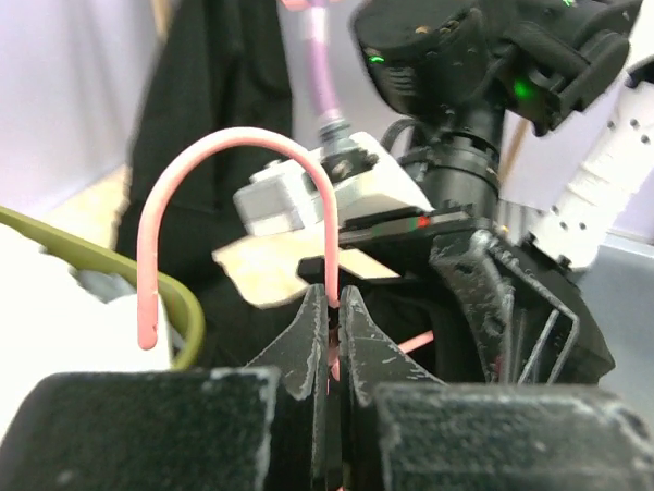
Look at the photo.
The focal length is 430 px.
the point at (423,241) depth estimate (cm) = 17.9
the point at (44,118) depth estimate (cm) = 69.0
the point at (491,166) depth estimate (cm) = 23.1
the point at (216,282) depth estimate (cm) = 58.3
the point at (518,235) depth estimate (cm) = 75.3
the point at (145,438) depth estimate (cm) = 3.2
